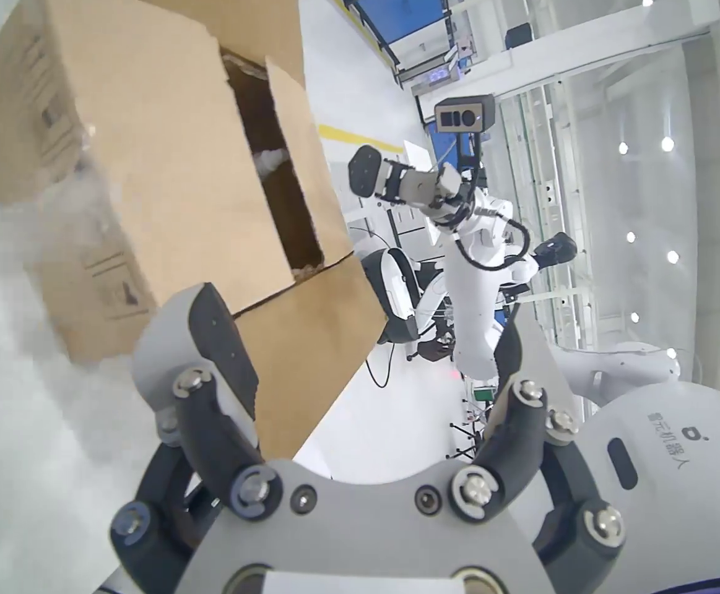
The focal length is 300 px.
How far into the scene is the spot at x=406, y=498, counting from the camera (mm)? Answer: approximately 62 millimeters
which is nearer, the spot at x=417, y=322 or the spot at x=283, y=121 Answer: the spot at x=283, y=121
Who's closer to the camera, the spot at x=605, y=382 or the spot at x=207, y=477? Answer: the spot at x=207, y=477
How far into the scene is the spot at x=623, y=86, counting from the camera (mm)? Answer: approximately 6073 millimeters
